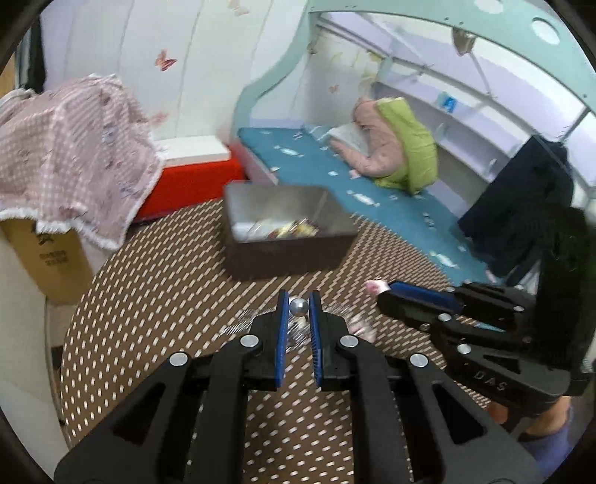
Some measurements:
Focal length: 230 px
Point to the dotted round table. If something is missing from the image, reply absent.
[157, 298]

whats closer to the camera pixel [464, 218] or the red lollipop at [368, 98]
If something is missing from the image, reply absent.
absent

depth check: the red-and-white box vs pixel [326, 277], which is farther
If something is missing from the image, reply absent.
red-and-white box

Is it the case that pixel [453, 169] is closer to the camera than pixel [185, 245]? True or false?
false

